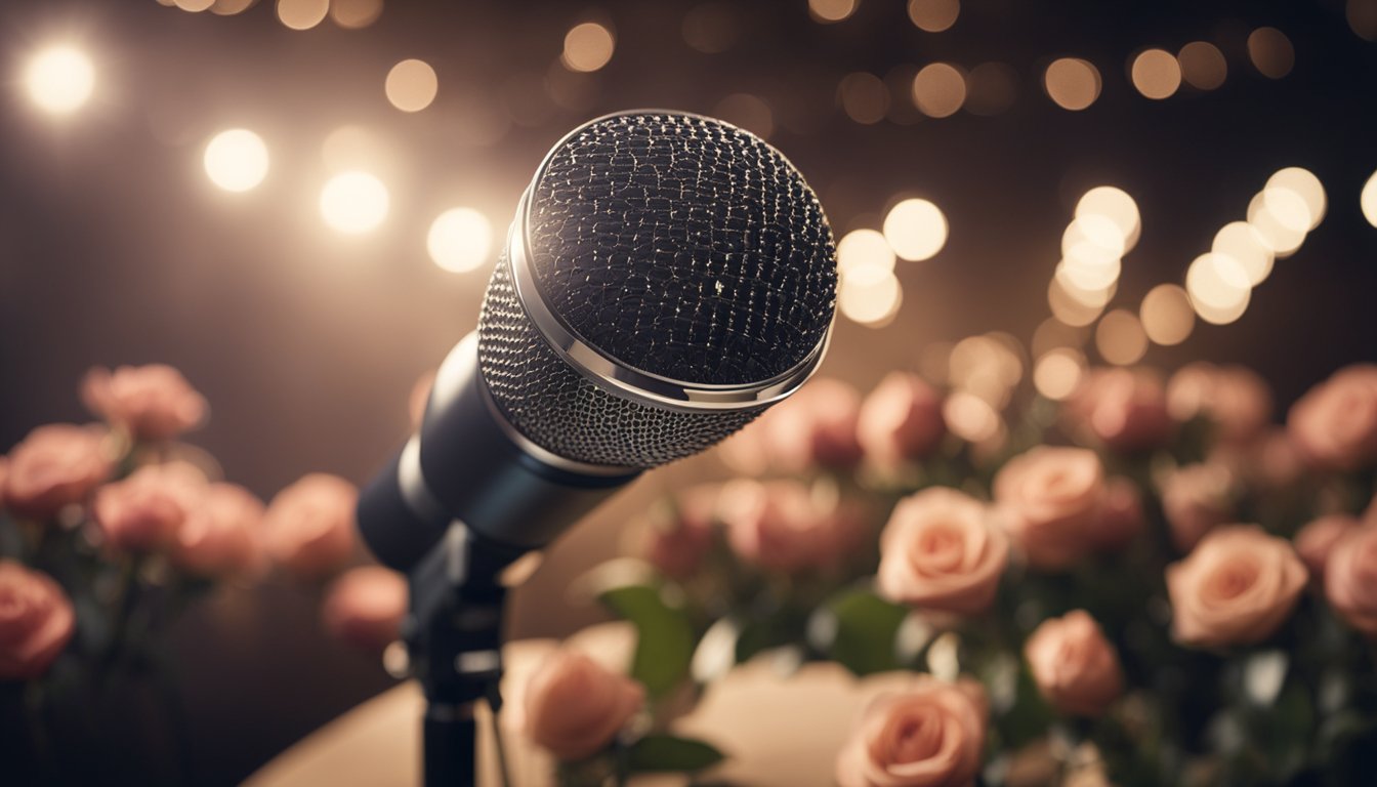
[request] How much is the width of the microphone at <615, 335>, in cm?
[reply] I'd put it at 7.1 centimetres.
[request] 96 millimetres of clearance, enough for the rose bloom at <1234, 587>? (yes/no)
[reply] yes
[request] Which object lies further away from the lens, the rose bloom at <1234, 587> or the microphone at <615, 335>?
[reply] Farther: the rose bloom
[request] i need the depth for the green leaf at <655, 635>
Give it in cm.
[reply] The green leaf at <655, 635> sits about 46.7 centimetres away.
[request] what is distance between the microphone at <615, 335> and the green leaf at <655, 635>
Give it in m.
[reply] They're about 0.199 metres apart.
